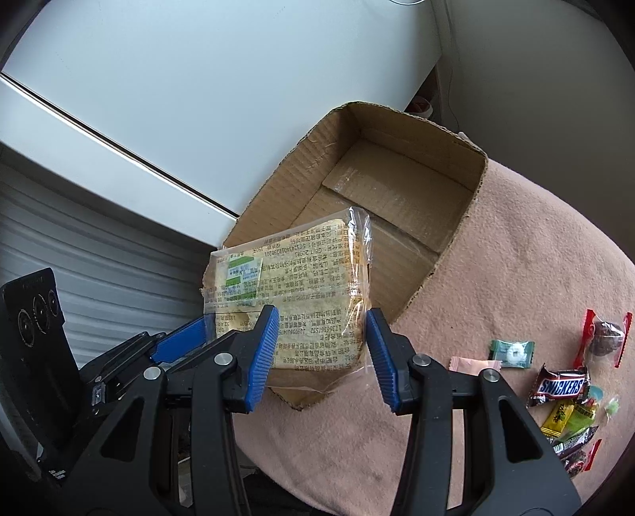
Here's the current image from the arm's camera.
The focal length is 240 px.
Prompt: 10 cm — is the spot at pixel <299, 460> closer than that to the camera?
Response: No

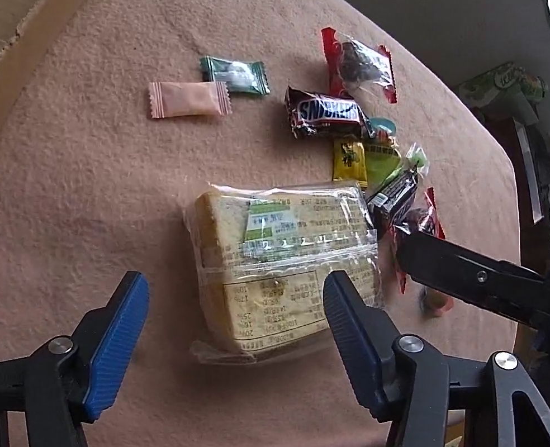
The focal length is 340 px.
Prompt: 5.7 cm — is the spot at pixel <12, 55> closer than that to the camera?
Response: No

